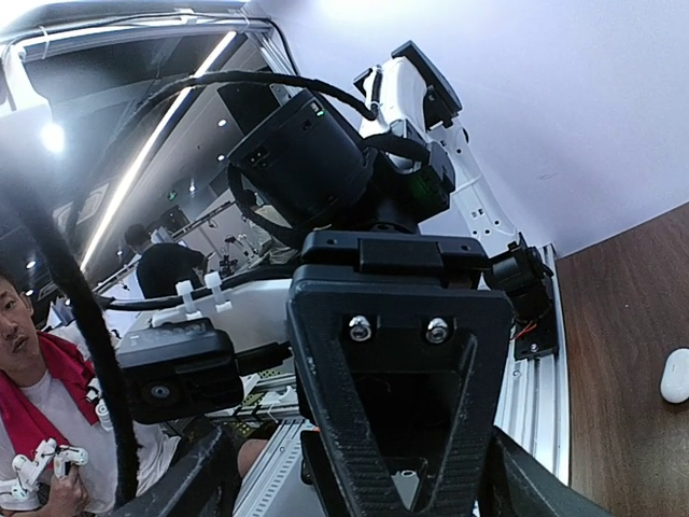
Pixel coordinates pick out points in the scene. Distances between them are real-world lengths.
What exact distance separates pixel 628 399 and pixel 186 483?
1.431ft

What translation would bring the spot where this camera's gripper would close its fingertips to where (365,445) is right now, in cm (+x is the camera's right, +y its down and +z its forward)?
(0.2, -1.3, -2.0)

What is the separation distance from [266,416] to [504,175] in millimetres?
725

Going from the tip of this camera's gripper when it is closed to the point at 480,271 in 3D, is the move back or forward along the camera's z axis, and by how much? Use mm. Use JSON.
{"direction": "forward", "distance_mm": 23}

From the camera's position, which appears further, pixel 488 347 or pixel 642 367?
pixel 642 367

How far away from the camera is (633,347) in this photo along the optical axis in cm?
35.3

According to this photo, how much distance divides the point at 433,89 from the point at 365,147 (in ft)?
0.875

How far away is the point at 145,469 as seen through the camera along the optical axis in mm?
752

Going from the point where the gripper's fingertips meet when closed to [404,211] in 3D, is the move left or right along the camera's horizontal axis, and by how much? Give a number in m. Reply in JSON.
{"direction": "right", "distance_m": 0.030}

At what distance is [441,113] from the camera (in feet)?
1.408

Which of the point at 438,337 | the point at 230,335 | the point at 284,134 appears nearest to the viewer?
the point at 438,337

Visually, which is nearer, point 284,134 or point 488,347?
point 488,347

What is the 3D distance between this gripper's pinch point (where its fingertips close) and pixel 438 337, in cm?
4.0

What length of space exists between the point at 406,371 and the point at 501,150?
64.0 centimetres

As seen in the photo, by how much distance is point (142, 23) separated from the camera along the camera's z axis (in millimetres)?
395

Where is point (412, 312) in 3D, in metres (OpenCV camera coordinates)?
(0.017, 0.015, 0.095)

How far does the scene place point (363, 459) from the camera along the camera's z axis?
0.230 feet

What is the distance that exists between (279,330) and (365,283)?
0.054 metres

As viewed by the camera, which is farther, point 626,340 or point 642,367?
point 626,340

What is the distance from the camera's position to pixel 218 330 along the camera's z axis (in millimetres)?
126

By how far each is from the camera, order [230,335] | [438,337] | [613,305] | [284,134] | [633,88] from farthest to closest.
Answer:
[633,88] → [613,305] → [284,134] → [230,335] → [438,337]

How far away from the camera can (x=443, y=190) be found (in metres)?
0.232

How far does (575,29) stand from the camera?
1.523 ft

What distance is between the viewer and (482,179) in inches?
18.03

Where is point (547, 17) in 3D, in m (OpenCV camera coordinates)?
(0.342, -0.413, 0.475)

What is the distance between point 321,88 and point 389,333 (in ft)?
0.527

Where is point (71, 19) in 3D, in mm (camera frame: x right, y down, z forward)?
(-360, -305, 306)
